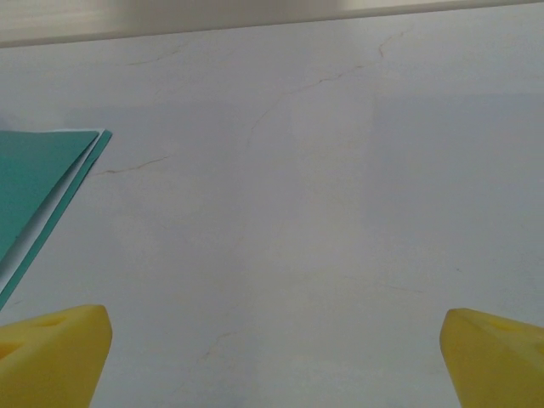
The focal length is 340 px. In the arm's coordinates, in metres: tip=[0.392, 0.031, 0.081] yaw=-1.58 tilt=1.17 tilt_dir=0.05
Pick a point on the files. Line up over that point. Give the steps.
Files: at (20, 251)
Going straight down, the gripper lands at: (295, 380)
Error right in the picture ~ -0.176 m
Error up in the picture ~ 0.078 m
Picture right, in the arm's axes = (cos(yaw), sin(yaw)) = (cos(-1.58), sin(-1.58)) = (-0.009, -1.000)
Picture up, in the arm's axes = (-sin(yaw), cos(yaw)) = (1.000, -0.009)
Move = error right * picture right + error up * picture up = -0.176 * (-0.009, -1.000) + 0.078 * (1.000, -0.009) = (0.080, 0.175) m
New position = tip + move = (0.392, 0.031) + (0.080, 0.175) = (0.472, 0.206) m
Length of the move = sqrt(0.080**2 + 0.175**2) = 0.192 m
Lined up to begin with (within 0.02 m)? 0.192 >= 0.02, so no
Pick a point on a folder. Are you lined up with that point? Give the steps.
Folder: at (34, 174)
Going straight down, the gripper lands at: (295, 380)
Error right in the picture ~ -0.198 m
Error up in the picture ~ 0.147 m
Picture right, in the arm's axes = (cos(yaw), sin(yaw)) = (cos(-1.58), sin(-1.58)) = (-0.009, -1.000)
Picture up, in the arm's axes = (-sin(yaw), cos(yaw)) = (1.000, -0.009)
Move = error right * picture right + error up * picture up = -0.198 * (-0.009, -1.000) + 0.147 * (1.000, -0.009) = (0.149, 0.197) m
New position = tip + move = (0.392, 0.031) + (0.149, 0.197) = (0.541, 0.228) m
Length of the move = sqrt(0.149**2 + 0.197**2) = 0.247 m
Lined up (within 0.02 m)? 0.247 >= 0.02, so no
